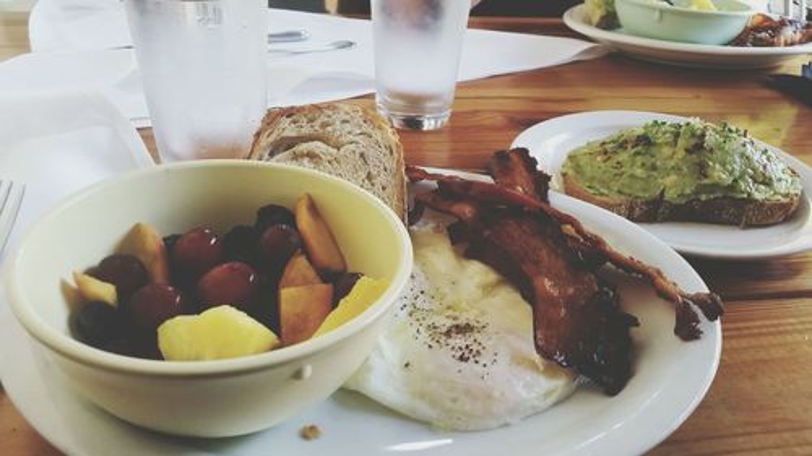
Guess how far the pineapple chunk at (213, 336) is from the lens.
Estimated at 15.3 inches.
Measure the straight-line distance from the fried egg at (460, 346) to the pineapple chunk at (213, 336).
About 4.2 inches.
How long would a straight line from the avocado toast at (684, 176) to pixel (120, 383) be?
Estimated: 13.9 inches.
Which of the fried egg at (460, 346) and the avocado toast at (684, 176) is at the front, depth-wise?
The fried egg, I think.
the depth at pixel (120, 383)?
Depth: 14.7 inches.
